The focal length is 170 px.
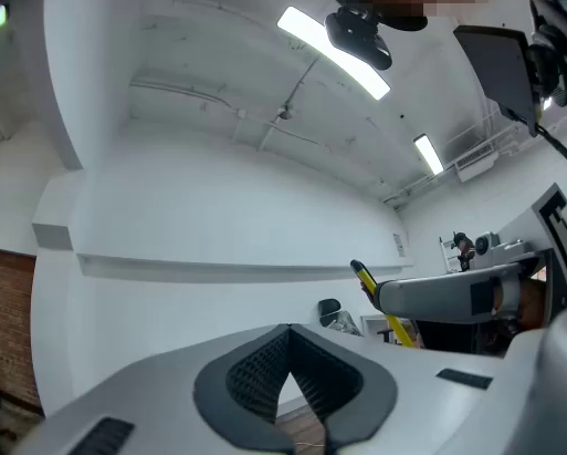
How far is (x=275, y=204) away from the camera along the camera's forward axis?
6.556 ft

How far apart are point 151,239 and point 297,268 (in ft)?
5.032

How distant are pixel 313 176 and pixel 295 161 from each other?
37.3 centimetres

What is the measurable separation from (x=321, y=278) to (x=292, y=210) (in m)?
0.937

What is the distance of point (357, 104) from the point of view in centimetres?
189.8

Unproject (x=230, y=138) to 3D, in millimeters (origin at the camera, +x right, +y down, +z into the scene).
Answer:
(-728, -1228, 2133)

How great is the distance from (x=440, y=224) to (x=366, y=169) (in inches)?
86.26

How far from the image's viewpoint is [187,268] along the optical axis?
4.557ft

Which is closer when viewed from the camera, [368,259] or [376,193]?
[368,259]

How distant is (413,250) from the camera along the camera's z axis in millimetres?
3337

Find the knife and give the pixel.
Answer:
[366,279]

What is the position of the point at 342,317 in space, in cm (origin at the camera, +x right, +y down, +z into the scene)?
(69.3, 105.3, 173.3)

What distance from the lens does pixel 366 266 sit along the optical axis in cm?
232.0

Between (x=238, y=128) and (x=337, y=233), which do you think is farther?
(x=337, y=233)

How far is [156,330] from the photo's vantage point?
3.397 feet

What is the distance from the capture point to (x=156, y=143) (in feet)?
5.198

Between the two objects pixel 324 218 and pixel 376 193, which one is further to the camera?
pixel 376 193

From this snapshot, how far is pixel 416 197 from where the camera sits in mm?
3462
